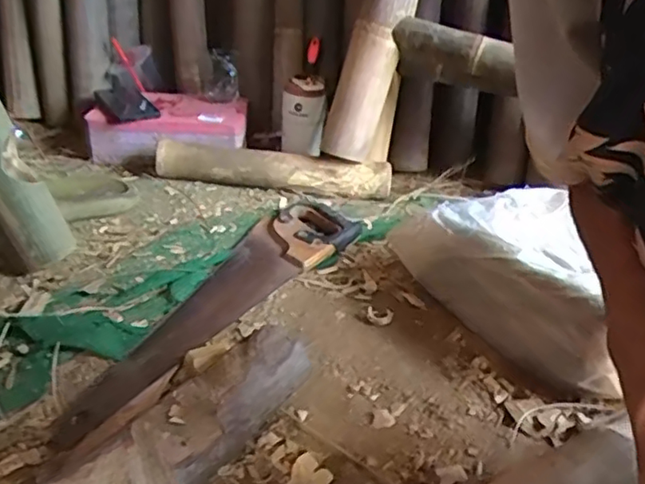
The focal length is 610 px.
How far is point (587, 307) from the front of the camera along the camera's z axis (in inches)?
23.23

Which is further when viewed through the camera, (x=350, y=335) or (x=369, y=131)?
(x=369, y=131)

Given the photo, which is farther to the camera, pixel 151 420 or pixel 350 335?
pixel 350 335

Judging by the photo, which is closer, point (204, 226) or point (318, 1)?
point (204, 226)

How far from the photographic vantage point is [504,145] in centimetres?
113.4

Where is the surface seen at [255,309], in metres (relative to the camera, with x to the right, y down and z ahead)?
(-0.077, 0.077, 0.698)

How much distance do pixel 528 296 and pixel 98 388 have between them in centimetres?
43.7

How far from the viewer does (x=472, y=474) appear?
52.4 cm

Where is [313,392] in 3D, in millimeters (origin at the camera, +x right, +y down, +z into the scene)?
(-9, 147, 594)

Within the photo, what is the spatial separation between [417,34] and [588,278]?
49.1cm

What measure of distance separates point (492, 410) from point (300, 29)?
0.942 m

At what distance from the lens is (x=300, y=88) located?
105.5 centimetres

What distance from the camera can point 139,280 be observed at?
71.8 centimetres

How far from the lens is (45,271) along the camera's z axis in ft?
2.368

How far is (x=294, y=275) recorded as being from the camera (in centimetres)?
76.0

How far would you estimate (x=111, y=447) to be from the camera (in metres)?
0.426

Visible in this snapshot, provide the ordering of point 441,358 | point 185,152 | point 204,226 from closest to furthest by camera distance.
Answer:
point 441,358 → point 204,226 → point 185,152

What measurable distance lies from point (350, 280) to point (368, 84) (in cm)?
35.3

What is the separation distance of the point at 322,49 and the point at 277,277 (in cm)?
68.6

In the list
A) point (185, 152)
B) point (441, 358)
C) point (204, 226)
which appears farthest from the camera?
point (185, 152)

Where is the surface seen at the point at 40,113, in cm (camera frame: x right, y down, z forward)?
(-56.9, -25.8, 122.7)

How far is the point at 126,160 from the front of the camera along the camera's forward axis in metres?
1.055

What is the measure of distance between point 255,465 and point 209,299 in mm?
235
